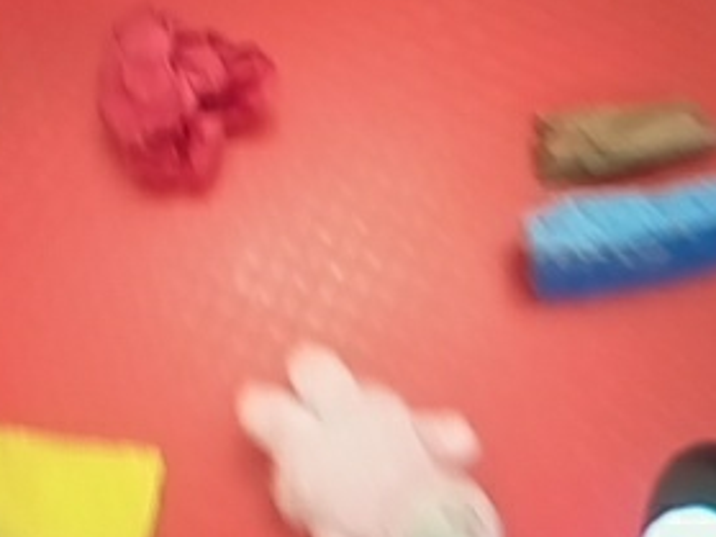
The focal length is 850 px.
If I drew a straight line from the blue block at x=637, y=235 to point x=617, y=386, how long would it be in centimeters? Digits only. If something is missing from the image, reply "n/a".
5.0
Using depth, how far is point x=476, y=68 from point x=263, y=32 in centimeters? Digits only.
7.7
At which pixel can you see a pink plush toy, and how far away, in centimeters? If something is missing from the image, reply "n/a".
x=401, y=512, 24.5cm
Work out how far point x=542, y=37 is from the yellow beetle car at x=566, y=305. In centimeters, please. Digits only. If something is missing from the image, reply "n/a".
n/a
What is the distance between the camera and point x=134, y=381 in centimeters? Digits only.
26.7
